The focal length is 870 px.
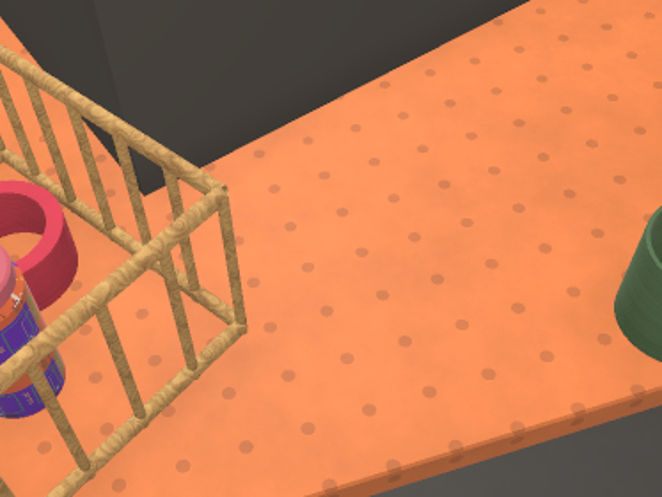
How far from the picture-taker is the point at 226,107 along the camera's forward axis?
2.354ft

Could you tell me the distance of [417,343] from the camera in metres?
0.63

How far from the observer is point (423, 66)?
0.82m

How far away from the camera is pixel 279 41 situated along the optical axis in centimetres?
70.8

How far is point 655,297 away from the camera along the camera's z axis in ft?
1.93

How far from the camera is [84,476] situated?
0.55 metres

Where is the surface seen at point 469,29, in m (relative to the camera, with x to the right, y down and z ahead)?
(0.128, -0.206, 0.853)

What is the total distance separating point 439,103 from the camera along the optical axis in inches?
31.16

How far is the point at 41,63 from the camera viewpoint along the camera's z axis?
0.82 metres

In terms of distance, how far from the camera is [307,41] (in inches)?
28.66
